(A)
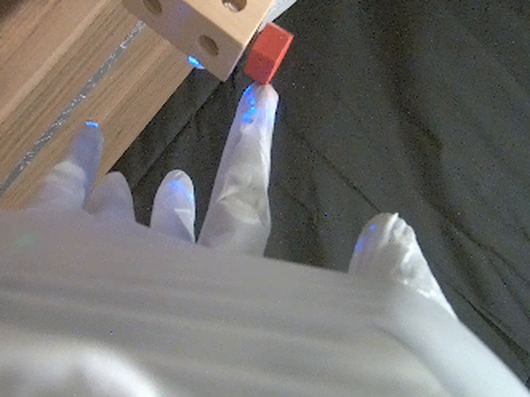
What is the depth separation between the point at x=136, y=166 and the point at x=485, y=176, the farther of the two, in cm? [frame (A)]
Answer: ~17.0 centimetres
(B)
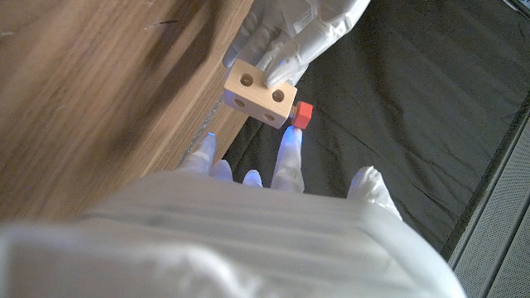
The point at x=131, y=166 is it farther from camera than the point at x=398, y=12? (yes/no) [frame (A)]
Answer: No
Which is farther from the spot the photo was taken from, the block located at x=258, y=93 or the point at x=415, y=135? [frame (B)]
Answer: The point at x=415, y=135
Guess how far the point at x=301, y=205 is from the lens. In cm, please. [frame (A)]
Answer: ~67.0 centimetres
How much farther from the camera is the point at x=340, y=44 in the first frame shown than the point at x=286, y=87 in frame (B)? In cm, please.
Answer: 54.3 centimetres
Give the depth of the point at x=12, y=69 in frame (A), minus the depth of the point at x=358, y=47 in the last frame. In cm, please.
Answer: -43.7 centimetres
